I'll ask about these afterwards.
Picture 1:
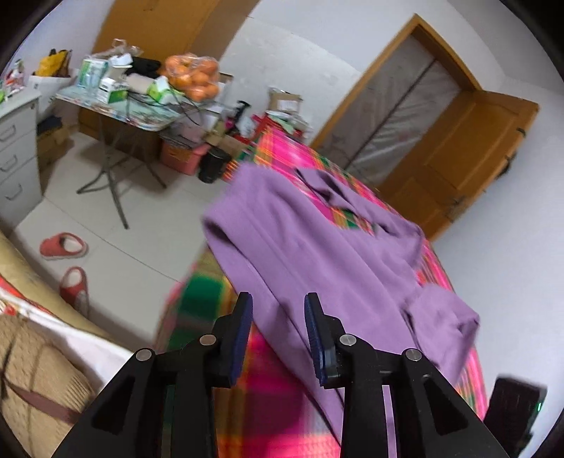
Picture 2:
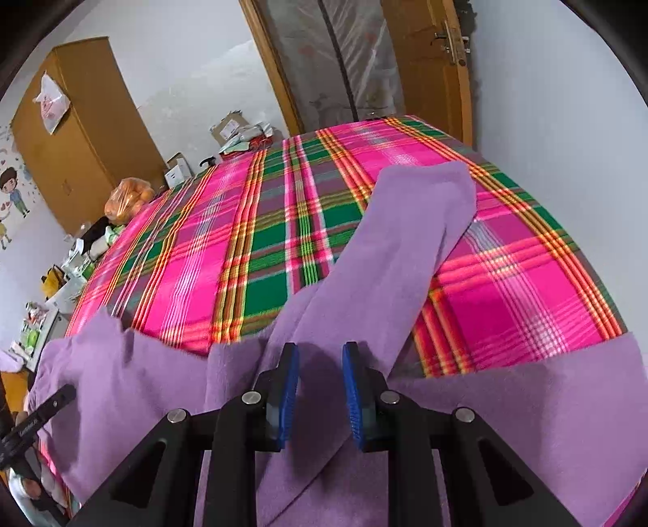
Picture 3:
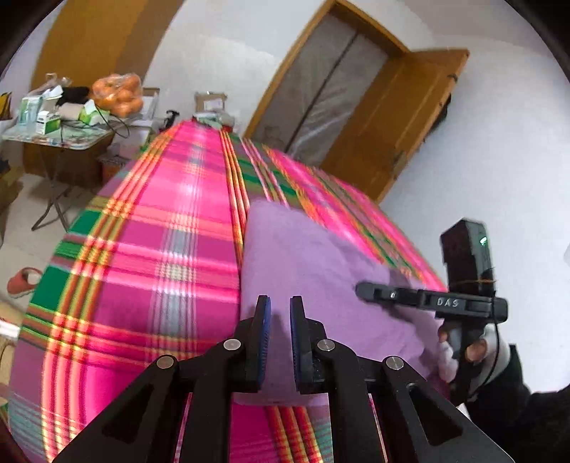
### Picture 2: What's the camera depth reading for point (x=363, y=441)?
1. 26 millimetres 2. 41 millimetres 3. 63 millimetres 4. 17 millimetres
3

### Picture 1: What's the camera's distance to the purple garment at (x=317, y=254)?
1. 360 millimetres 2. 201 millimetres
2

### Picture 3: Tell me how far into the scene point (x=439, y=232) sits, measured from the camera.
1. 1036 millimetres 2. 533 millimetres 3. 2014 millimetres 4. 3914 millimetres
1

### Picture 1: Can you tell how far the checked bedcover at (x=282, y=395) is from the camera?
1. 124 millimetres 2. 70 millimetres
1

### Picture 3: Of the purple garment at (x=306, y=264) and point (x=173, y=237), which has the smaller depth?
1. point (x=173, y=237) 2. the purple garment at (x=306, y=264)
1

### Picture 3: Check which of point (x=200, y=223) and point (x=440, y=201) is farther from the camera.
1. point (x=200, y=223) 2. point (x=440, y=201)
2

